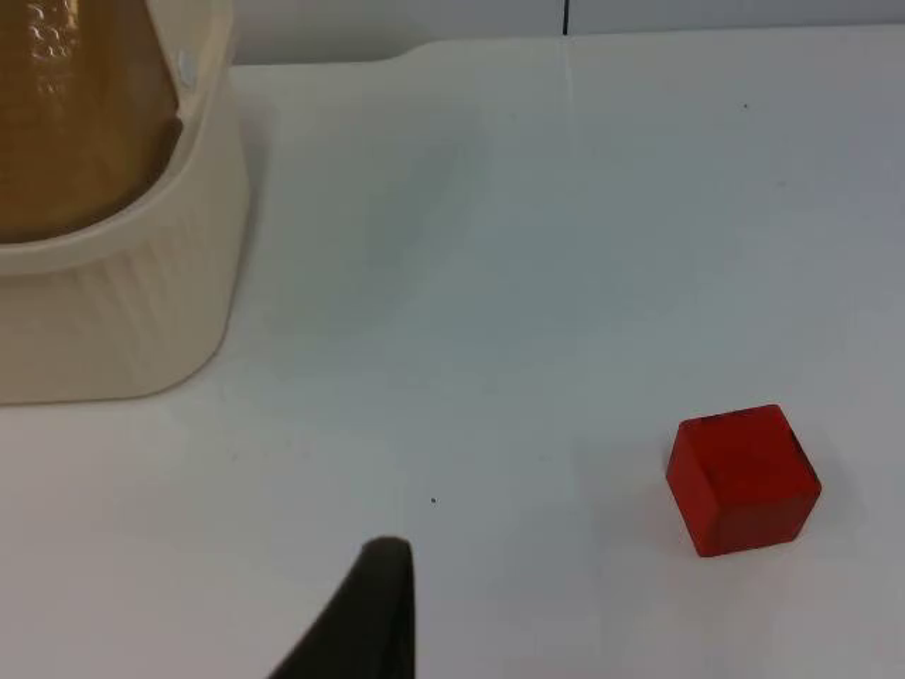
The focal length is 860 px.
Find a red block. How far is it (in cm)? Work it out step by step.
Pixel: (741, 480)
Edge pixels: (672, 493), (812, 467)
Size in the image = sqrt((812 - 672)^2 + (493 - 467)^2) = 142 px
Actual size ≈ 6.7 cm
Depth = focal length * actual size / size in the image = 860 * 6.7 / 142 = 40.6 cm
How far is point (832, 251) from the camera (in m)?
0.542
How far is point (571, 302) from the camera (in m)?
0.520
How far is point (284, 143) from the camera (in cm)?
64.1
